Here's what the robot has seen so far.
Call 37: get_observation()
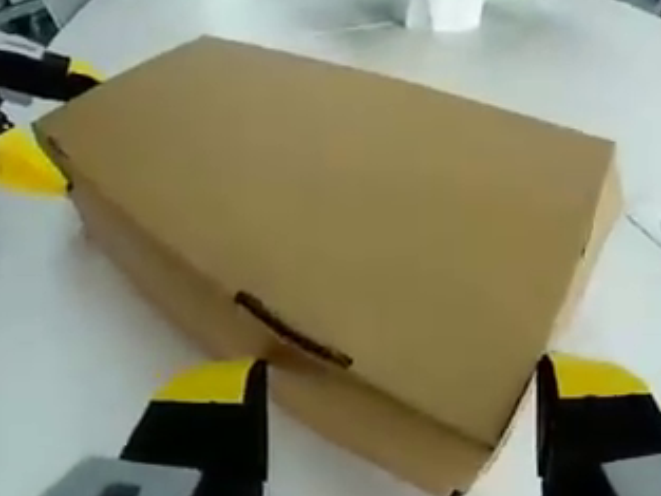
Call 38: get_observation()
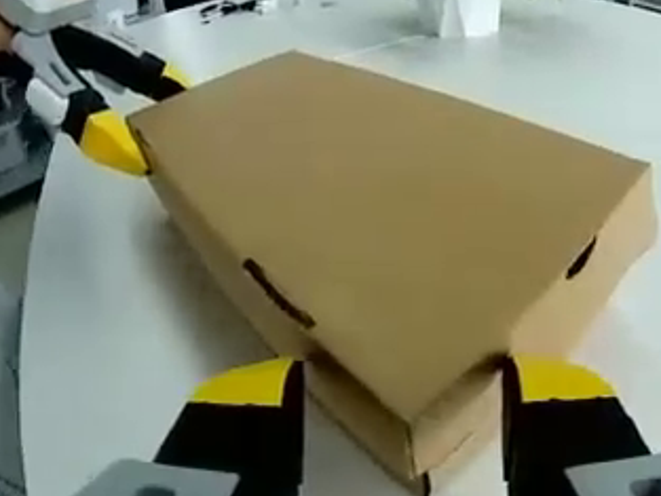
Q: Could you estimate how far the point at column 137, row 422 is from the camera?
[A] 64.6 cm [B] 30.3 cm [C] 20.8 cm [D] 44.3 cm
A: [C]
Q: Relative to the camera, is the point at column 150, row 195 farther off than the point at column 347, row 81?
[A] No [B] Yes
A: [B]
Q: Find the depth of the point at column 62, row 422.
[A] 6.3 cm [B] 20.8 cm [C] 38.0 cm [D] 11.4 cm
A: [B]
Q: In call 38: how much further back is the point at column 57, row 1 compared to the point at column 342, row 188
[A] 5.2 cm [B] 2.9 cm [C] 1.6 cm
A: [A]
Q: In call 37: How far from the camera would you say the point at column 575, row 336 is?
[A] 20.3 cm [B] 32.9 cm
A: [A]
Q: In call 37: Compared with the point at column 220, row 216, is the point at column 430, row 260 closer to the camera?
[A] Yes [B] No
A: [A]
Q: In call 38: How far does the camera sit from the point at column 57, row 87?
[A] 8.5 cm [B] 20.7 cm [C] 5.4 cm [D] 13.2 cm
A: [B]
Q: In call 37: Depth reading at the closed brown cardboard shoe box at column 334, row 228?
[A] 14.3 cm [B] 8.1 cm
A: [A]
